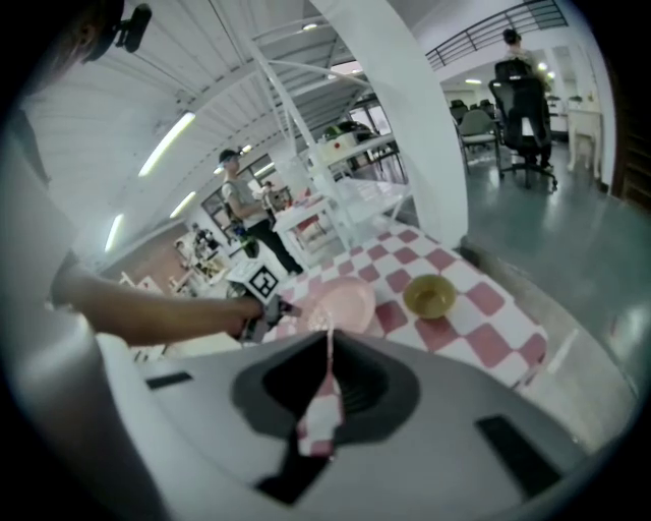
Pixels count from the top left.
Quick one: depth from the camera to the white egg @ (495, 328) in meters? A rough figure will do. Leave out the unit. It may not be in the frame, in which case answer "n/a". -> n/a
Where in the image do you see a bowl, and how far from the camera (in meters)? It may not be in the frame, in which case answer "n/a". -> (429, 296), 0.33 m
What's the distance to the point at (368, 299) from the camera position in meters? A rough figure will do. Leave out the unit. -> 0.39
